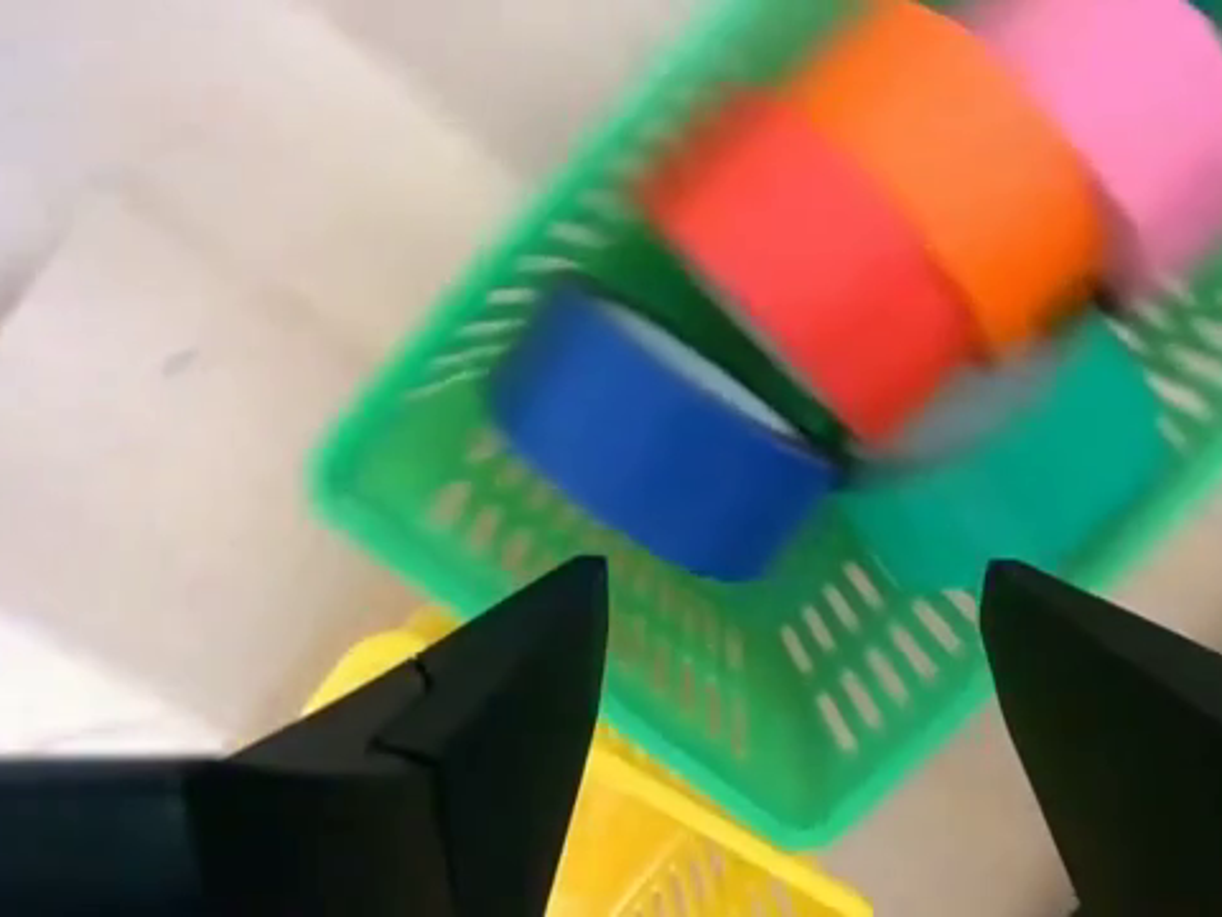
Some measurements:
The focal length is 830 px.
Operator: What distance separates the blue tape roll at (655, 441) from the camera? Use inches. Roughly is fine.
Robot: ~5 in.
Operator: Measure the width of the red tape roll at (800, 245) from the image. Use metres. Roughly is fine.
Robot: ~0.03 m.
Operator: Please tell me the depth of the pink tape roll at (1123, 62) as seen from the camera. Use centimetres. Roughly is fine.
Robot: ~13 cm.
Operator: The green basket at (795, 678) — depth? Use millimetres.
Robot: ~177 mm.
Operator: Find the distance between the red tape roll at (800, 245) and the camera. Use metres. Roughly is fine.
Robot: ~0.13 m.
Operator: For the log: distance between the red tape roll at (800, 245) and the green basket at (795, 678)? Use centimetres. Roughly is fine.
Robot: ~9 cm.
